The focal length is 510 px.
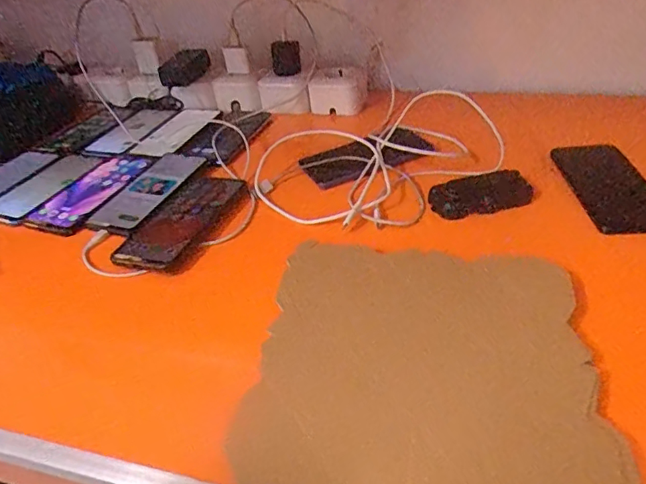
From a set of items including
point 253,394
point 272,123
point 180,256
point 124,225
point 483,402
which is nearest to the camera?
point 253,394

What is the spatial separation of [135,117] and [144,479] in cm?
68.4

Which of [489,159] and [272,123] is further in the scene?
[272,123]

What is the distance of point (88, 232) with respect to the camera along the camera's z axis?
594 mm

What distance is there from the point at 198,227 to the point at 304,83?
14.10 inches

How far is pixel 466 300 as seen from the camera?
0.447m

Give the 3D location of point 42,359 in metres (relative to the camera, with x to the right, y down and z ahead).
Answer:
(-0.428, 0.179, 0.769)

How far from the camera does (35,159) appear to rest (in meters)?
0.717

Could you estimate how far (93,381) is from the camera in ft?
2.404

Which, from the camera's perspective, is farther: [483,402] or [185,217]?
[185,217]

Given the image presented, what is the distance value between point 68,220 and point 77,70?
14.82 inches

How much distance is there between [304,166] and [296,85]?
8.52 inches

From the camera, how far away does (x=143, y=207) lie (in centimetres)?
60.3

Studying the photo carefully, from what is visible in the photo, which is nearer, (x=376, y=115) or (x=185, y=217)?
(x=185, y=217)

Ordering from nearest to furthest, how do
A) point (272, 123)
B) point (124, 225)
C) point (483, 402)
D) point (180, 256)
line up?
point (483, 402)
point (180, 256)
point (124, 225)
point (272, 123)

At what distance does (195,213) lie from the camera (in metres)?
0.576

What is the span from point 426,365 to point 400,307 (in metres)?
0.055

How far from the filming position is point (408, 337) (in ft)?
1.472

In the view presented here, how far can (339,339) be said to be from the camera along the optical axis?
1.465ft

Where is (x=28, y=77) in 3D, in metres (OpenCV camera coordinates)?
(-0.504, -0.282, 0.866)

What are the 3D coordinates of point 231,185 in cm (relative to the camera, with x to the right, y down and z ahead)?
(-11.3, -6.9, 62.5)

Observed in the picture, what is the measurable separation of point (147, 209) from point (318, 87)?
345 mm

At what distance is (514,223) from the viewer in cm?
55.1
